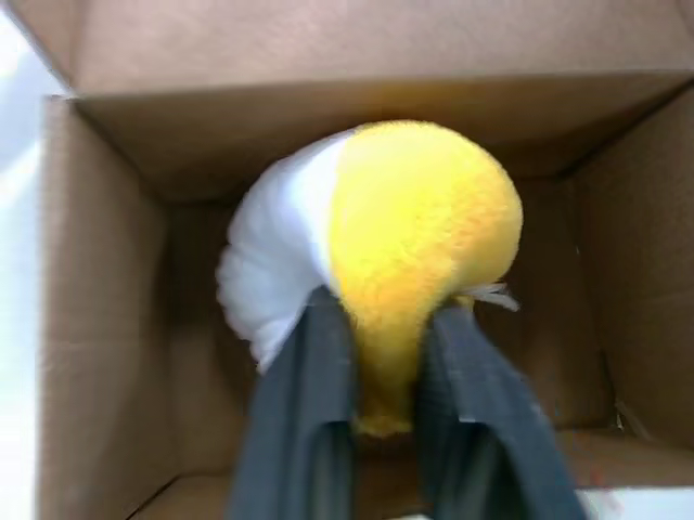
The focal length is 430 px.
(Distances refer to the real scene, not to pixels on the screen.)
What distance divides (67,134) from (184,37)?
0.102 ft

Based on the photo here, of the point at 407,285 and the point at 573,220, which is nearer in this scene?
the point at 407,285

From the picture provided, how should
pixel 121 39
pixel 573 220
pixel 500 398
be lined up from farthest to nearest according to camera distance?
pixel 573 220, pixel 121 39, pixel 500 398

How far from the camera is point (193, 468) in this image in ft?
0.41

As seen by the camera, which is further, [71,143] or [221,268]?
[221,268]

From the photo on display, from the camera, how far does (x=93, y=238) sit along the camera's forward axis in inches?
3.49

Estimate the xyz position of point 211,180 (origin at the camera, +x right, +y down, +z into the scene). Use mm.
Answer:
(-39, -24, 124)

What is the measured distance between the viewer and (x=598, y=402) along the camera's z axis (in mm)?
138

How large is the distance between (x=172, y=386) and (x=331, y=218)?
0.285 ft

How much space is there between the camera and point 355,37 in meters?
0.09

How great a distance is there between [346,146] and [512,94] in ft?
0.14

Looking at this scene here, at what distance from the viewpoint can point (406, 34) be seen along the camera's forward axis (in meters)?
0.09

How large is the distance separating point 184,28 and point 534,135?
0.09 metres

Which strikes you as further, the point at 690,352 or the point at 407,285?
the point at 690,352

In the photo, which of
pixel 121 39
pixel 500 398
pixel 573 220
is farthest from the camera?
pixel 573 220

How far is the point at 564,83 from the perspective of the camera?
0.10 meters

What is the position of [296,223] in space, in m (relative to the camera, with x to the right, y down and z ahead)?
(-0.010, -0.008, 0.086)

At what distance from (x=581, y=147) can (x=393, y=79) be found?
73 mm

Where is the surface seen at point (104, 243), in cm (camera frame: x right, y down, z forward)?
(-5.3, -0.4, 9.3)

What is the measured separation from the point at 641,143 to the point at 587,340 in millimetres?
64

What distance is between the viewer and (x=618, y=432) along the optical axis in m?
0.13

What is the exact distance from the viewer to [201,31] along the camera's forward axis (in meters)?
0.09

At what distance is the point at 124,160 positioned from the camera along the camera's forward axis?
0.347ft
